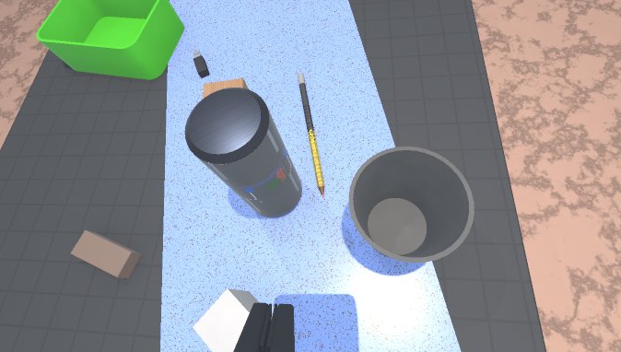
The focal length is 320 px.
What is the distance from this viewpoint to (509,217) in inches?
10.85

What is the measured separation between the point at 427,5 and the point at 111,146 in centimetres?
40.0

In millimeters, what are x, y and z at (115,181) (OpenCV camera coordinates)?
(-209, 6, 340)

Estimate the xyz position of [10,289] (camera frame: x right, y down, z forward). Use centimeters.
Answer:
(-29.1, 11.0, 31.1)

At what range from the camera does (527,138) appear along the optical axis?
3.414ft

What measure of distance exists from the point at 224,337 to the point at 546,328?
95.9cm

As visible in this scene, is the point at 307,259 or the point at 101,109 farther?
the point at 101,109

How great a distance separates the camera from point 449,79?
33.2cm

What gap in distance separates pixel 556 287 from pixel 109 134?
1.087m

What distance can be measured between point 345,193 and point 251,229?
0.093 metres

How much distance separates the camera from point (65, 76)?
1.345 ft

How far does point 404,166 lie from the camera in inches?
9.62

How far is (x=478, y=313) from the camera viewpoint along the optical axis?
253 mm

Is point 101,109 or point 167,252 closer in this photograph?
point 167,252

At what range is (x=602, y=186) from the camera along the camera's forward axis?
0.959 meters

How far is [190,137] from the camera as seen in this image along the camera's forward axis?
0.611 ft
